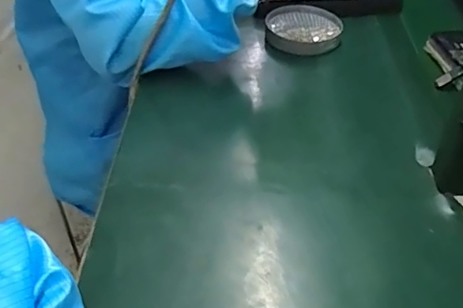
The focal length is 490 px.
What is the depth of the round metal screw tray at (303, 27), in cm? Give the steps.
Edge pixels: (264, 30), (343, 30)
Real size ~ 11.7 cm
Apparent size = 343 - 264 = 79 px
Distance from the camera = focal length * real size / apparent size = 490 * 11.7 / 79 = 72.6 cm
